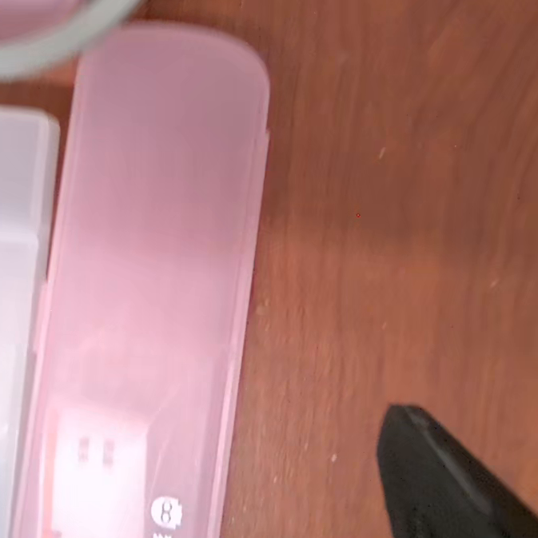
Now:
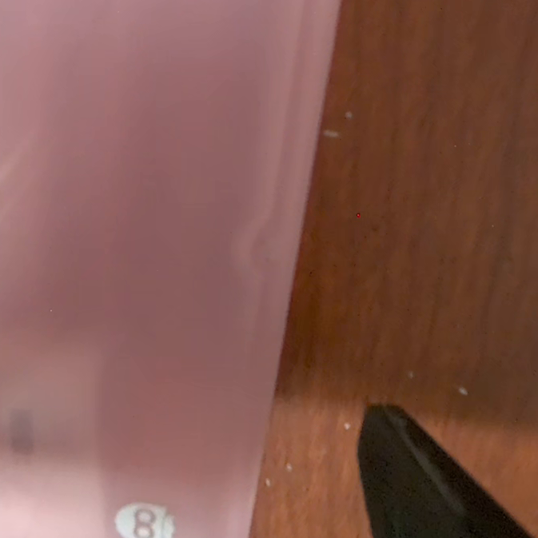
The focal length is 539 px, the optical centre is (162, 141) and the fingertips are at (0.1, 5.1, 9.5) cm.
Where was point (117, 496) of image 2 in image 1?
[153, 492]
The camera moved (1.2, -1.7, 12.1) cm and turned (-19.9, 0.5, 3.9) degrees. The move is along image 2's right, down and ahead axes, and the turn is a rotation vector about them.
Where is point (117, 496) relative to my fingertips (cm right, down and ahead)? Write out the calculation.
Match in image 1: (153, 492)
Lens distortion: small
With the camera's turn undone = (153, 492) rotated by (19.9, -0.5, -3.9) degrees = (165, 267)
Parallax in y = 267 - 496 = -229 px
Pixels from centre = 267 - 141 = 126 px
Depth = (focal length * move down - pixels from centre * move ahead) / parallax = (539 * (-1.7) - 126 * 12.1) / (-229) = (-916.3 - 1524.6) / (-229) = -2440.9 / (-229) = 10.7 cm
Right of the camera ~ -0.9 cm
Down from the camera ~ 6.6 cm
From the fingertips = (right, down, depth) - fingertips = (-0.9, 6.6, 10.7) - (0.1, 5.1, 9.5) = (-1.0, 1.5, 1.2) cm
Between the fingers? no
